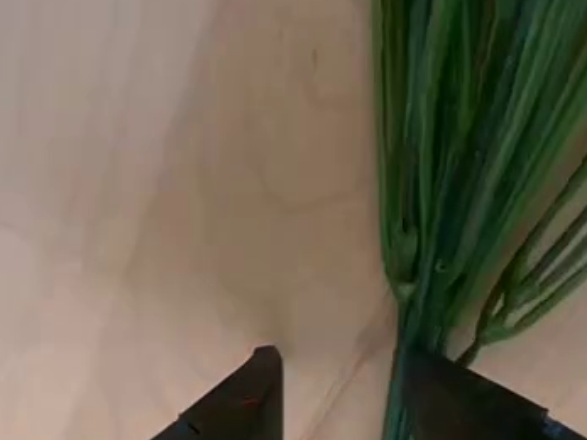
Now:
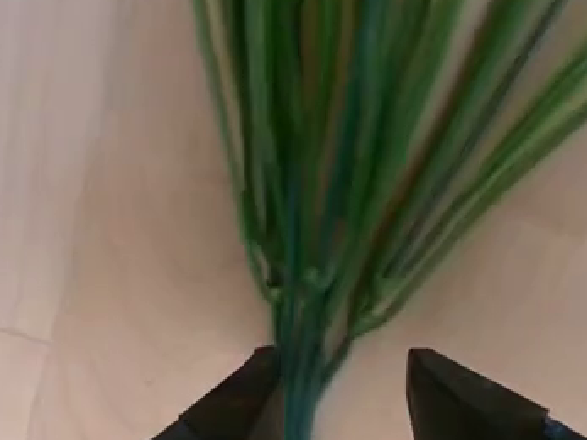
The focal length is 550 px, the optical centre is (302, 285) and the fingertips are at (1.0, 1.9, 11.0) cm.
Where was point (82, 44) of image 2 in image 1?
out of view
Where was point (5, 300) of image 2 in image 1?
[81, 225]
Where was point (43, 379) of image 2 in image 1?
[112, 318]
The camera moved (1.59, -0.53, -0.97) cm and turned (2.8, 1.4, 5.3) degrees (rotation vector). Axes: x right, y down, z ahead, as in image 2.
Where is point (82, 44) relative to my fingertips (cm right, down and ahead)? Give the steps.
In image 1: out of view, so can't triangulate
Estimated depth ~ 9.3 cm
Right of the camera = (x - centre x) * depth / focal length = (82 - 302) * 9.3 / 550 = -3.7 cm
Down from the camera = (y - centre y) * depth / focal length = (44 - 285) * 9.3 / 550 = -4.1 cm
From the fingertips = (right, down, depth) - fingertips = (-3.7, -4.1, 9.3) - (1.0, 1.9, 11.0) = (-4.7, -6.0, -1.7) cm
Would the fingertips close on that exact spot? no
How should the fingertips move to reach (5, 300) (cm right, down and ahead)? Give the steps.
In image 1: (81, 225)
Lens distortion: small
Corrected for the turn = (81, 225) rotated by (-2.8, -1.4, -5.3) degrees = (63, 273)
Parallax in x = 63 - 5 = 58 px
Pixels from centre = 63 - 302 = -239 px
Depth = (focal length * move right - pixels from centre * move ahead) / parallax = (550 * 1.59 - (-239) * (-0.97)) / 58 = (874.5 - 231.83) / 58 = 642.67 / 58 = 11.1 cm
Right of the camera = (x - centre x) * depth / focal length = (5 - 302) * 11.1 / 550 = -6.0 cm
Down from the camera = (y - centre y) * depth / focal length = (300 - 285) * 11.1 / 550 = 0.3 cm
From the fingertips = (right, down, depth) - fingertips = (-6.0, 0.3, 11.1) - (1.0, 1.9, 11.0) = (-7.0, -1.6, 0.1) cm
Would the fingertips close on that exact spot? no
